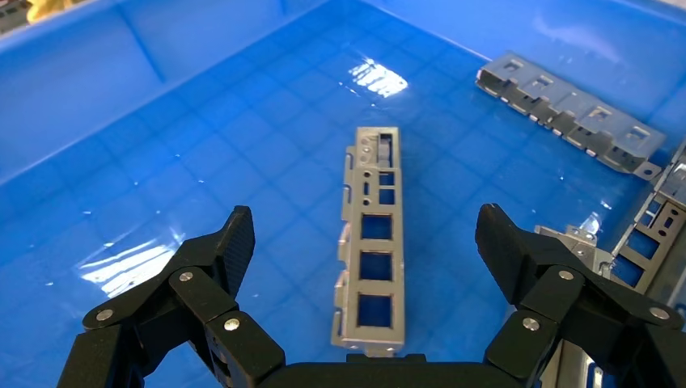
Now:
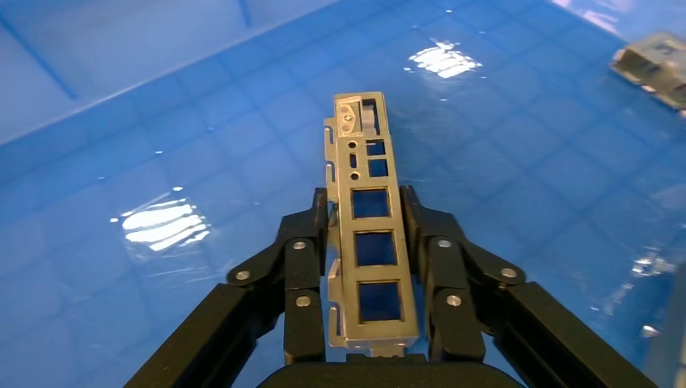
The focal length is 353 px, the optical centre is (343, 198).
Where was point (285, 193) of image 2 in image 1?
hidden
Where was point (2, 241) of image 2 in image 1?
out of view
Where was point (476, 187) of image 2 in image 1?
hidden
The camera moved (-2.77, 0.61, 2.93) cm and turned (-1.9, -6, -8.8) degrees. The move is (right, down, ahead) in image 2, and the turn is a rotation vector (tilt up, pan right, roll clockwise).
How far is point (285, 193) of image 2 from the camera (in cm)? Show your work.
In image 1: hidden, so can't triangulate
Depth by eye ≈ 19.9 cm
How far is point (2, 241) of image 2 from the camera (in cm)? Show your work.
In image 1: out of view, so can't triangulate
Depth by eye ≈ 19.7 cm
